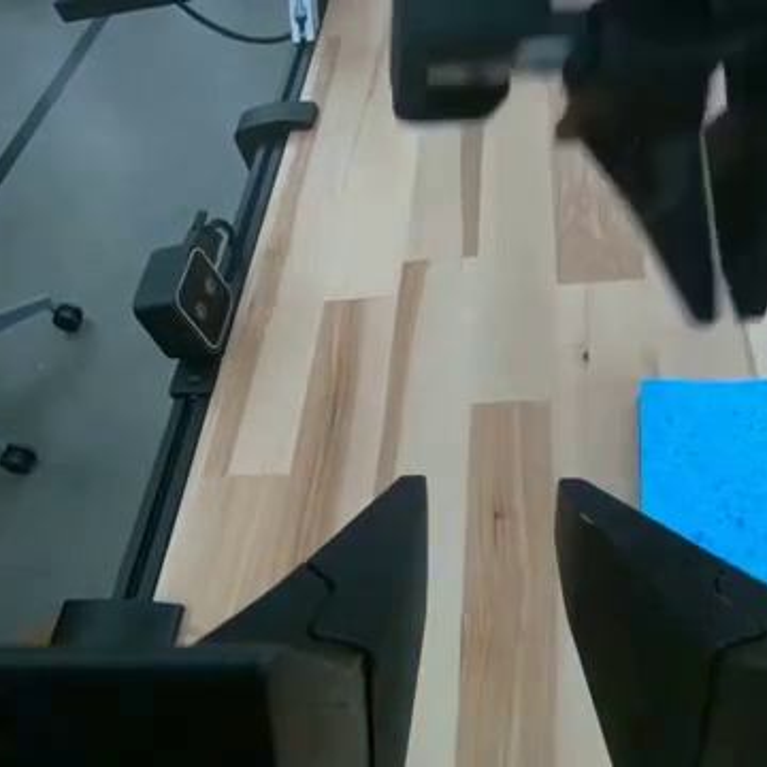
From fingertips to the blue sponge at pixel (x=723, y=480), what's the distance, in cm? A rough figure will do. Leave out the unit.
19

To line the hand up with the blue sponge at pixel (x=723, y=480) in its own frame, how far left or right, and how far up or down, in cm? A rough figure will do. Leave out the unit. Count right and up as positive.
11, -7

